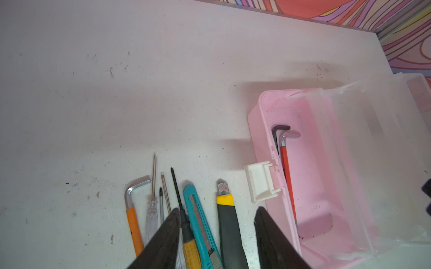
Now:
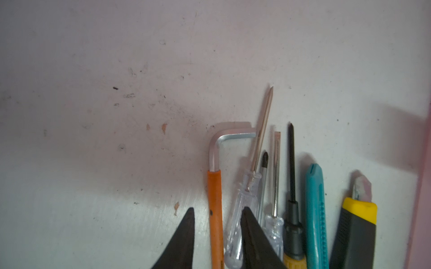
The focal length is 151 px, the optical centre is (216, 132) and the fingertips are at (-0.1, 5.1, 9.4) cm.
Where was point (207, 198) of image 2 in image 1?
[129, 225]
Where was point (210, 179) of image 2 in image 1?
[127, 213]
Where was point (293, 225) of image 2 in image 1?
[182, 222]
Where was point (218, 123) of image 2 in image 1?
[130, 181]
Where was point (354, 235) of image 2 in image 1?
[222, 216]
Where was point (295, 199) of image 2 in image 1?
[182, 208]
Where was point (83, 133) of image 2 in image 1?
[50, 214]
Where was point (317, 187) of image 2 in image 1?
[190, 196]
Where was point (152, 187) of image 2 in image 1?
[95, 231]
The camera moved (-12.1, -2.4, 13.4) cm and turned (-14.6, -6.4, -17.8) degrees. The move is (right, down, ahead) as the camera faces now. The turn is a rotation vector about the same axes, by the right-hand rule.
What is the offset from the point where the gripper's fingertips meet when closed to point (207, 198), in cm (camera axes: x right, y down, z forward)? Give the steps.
Match in image 1: (129, 225)
Lens distortion: small
Without the rotation = (129, 225) rotated by (14.6, 6.4, 17.8) degrees = (141, 152)
Parallax in x = 141 - 207 = -66 px
Pixels from centre = 141 - 216 = -75 px
Depth = (focal length · move right - pixels from centre · move ahead) / parallax = (151 · (-12.1) - (-75) · 13.4) / (-66) = (-1827.1 - (-1005)) / (-66) = -822.1 / (-66) = 12.5 cm
Right of the camera ≈ -0.8 cm
Down from the camera ≈ 5.2 cm
Offset = (right, down, depth) - fingertips = (-0.8, 5.2, 12.5) - (-0.1, 5.1, 9.4) = (-0.7, 0.1, 3.1) cm
Would the fingertips close on that exact spot? no
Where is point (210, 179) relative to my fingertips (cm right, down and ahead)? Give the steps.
Match in image 1: (127, 213)
Lens distortion: small
Without the rotation = (127, 213) rotated by (14.6, 6.4, 17.8) degrees = (142, 142)
Parallax in x = 142 - 210 = -68 px
Pixels from centre = 142 - 216 = -74 px
Depth = (focal length · move right - pixels from centre · move ahead) / parallax = (151 · (-12.1) - (-74) · 13.4) / (-68) = (-1827.1 - (-991.6)) / (-68) = -835.5 / (-68) = 12.3 cm
Right of the camera ≈ -0.5 cm
Down from the camera ≈ 3.6 cm
Offset = (right, down, depth) - fingertips = (-0.5, 3.6, 12.3) - (-0.1, 5.1, 9.4) = (-0.4, -1.5, 2.9) cm
Would the fingertips close on that exact spot? no
